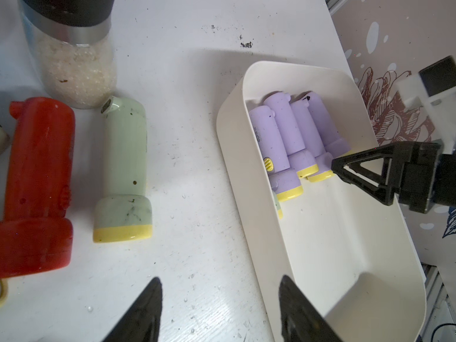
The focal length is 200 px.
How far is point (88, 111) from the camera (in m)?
0.19
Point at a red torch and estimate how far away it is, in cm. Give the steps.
Pixel: (36, 182)
Endpoints: (25, 275), (44, 97)
Span in pixels = sqrt((44 - 25)^2 + (275 - 97)^2) = 179 px
Physical span: about 11.8 cm
Depth = focal length * physical span / span in pixels = 200 * 11.8 / 179 = 13.2 cm
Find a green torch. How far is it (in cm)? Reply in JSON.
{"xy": [124, 170], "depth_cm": 16.6}
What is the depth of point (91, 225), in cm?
17.8
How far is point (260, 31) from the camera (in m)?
0.35
